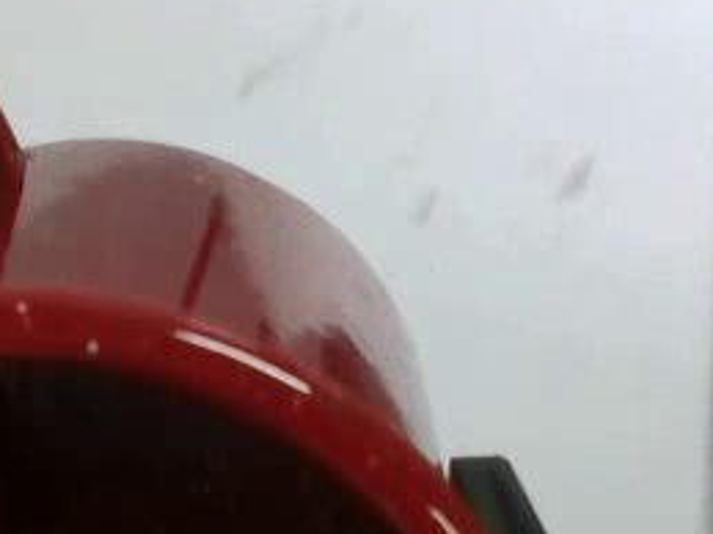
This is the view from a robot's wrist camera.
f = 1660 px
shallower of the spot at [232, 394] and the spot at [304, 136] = The spot at [232, 394]
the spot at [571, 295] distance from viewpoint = 50.6 centimetres
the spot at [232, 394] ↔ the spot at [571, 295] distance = 38.1 centimetres
